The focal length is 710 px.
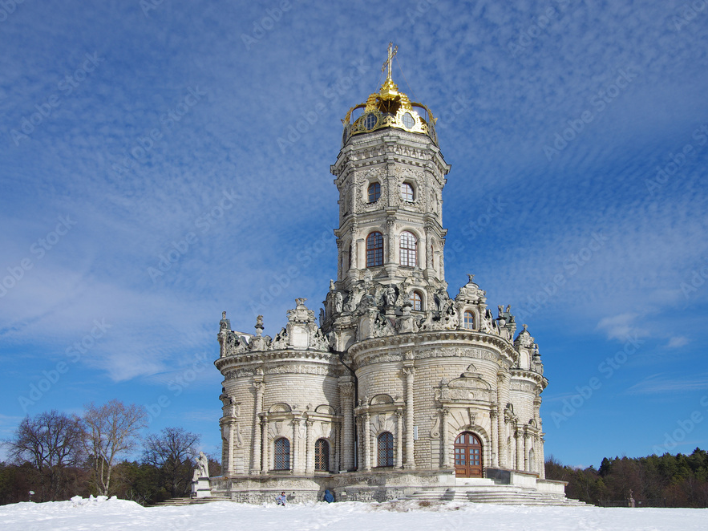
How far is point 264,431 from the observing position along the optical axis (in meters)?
39.0

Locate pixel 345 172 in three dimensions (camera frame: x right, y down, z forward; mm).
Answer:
(-581, -6142, 47086)

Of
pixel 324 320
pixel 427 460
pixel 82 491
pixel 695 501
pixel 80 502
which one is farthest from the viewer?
pixel 695 501

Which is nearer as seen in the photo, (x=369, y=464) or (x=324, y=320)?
(x=369, y=464)

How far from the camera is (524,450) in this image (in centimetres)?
4455

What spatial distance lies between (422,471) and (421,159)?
2084 centimetres

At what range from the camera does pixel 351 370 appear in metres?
39.9

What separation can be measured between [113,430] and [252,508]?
77.4 ft

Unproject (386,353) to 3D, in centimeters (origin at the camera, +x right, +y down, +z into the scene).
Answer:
(168, 448, 3625)

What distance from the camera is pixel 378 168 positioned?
45758mm

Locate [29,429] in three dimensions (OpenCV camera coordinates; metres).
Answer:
(-24.86, 12.56, 54.94)

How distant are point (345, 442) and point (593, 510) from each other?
49.0 feet

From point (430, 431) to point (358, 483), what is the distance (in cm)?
476

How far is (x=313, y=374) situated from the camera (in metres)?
39.5

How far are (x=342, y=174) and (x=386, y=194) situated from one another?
4.17 m

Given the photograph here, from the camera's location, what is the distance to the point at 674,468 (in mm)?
78789

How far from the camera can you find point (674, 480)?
247 ft

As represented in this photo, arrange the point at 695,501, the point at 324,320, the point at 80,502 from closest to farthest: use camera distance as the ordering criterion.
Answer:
the point at 80,502 < the point at 324,320 < the point at 695,501

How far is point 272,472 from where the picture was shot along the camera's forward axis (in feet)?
126

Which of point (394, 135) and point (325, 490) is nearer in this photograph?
point (325, 490)

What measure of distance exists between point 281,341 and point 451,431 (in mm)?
11241

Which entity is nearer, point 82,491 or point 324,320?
point 324,320

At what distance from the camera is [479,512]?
25.4 meters
